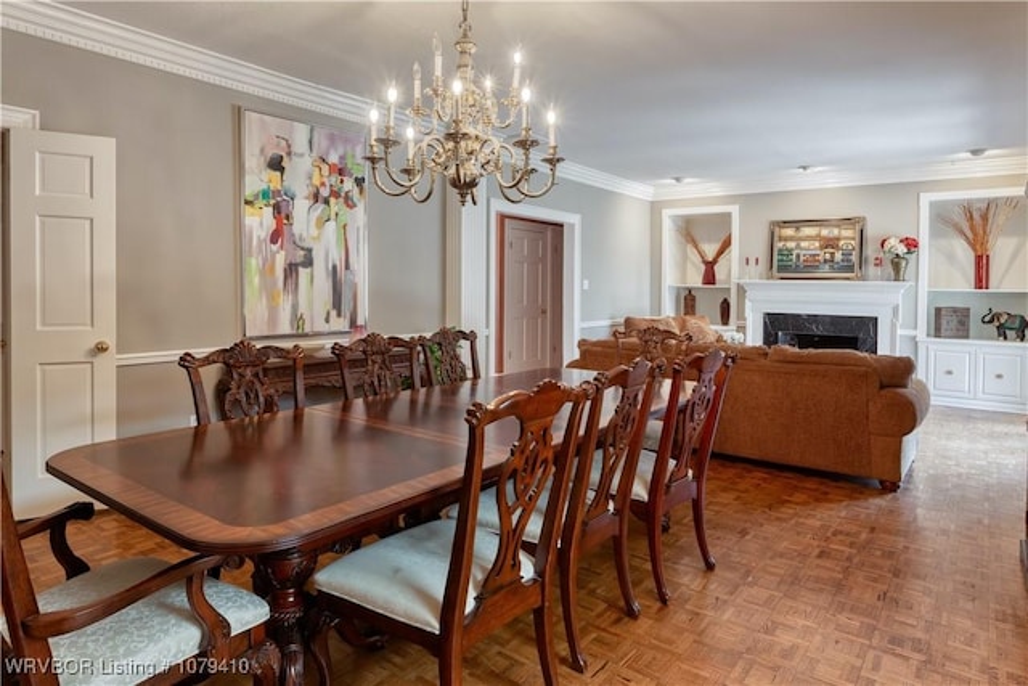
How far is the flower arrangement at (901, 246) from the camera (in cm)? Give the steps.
Edge pixels: (880, 246), (918, 247)
Real size ≈ 38.7 cm
Apparent size = √((918 − 880)² + (247 − 246)²) = 38 px
Focal length ≈ 670 px
Distance from the camera = focal length × real size ÷ apparent size = 670 × 38.7 ÷ 38 = 682.3 cm
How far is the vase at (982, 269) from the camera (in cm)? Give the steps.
Edge pixels: (982, 253), (981, 289)
Real size ≈ 35.4 cm
Apparent size = √((982 − 981)² + (289 − 253)²) = 36 px
Distance from the camera = focal length × real size ÷ apparent size = 670 × 35.4 ÷ 36 = 658.8 cm
